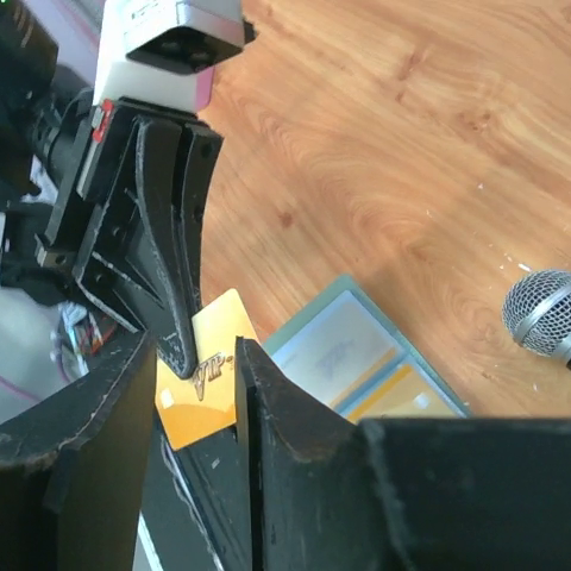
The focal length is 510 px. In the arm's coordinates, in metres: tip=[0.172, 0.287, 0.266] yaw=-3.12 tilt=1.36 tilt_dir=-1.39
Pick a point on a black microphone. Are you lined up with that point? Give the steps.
Black microphone: at (560, 321)
Spot straight below the gripper: (433, 441)
Offset right in the picture ~ 0.088 m
Offset up in the picture ~ 0.050 m
Picture right, in the arm's axes = (cos(yaw), sin(yaw)) = (cos(-3.12), sin(-3.12)) = (-1.000, -0.022)
Picture up, in the arm's axes = (-sin(yaw), cos(yaw)) = (0.022, -1.000)
Move = offset right * picture right + offset up * picture up = 0.088 * (-1.000, -0.022) + 0.050 * (0.022, -1.000) = (-0.087, -0.052) m
New position = tip + move = (0.172, 0.287) + (-0.087, -0.052) = (0.085, 0.235) m
Distance to move = sqrt((-0.087)**2 + (-0.052)**2) = 0.101 m
Lined up (within 0.02 m)? 0.101 >= 0.02, so no
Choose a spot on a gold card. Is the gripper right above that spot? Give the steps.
Gold card: at (195, 401)
Spot straight below the gripper: (433, 441)
Offset right in the picture ~ -0.065 m
Offset up in the picture ~ 0.006 m
Picture right, in the arm's axes = (cos(yaw), sin(yaw)) = (cos(-3.12), sin(-3.12)) = (-1.000, -0.022)
Picture up, in the arm's axes = (-sin(yaw), cos(yaw)) = (0.022, -1.000)
Move = offset right * picture right + offset up * picture up = -0.065 * (-1.000, -0.022) + 0.006 * (0.022, -1.000) = (0.065, -0.005) m
New position = tip + move = (0.172, 0.287) + (0.065, -0.005) = (0.237, 0.282) m
Distance to move = sqrt(0.065**2 + (-0.005)**2) = 0.065 m
Lined up (within 0.02 m)? 0.065 >= 0.02, so no
